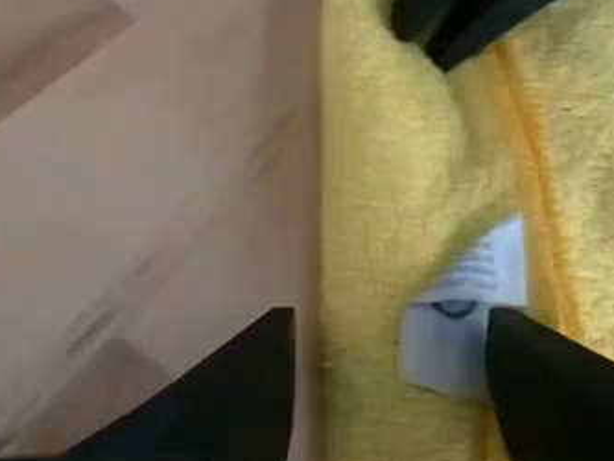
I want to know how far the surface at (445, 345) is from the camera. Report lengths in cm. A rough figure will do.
11 cm
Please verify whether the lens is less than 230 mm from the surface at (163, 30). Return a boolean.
true
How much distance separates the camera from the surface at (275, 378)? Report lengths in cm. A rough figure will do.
9 cm
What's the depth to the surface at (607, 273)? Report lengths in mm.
121 mm
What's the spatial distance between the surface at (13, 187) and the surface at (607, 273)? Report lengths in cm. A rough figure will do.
11 cm
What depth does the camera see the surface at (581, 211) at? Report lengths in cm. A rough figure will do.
13 cm
